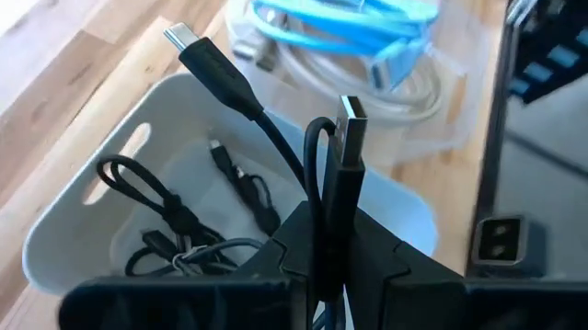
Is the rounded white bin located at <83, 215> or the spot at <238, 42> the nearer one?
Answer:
rounded white bin located at <83, 215>
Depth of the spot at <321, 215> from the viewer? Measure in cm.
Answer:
8.6
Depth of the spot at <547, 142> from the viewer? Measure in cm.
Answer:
159.9
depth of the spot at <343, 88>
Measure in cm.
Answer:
18.8
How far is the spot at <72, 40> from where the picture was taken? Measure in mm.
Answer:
253
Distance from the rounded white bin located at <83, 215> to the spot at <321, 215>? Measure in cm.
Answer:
14.5
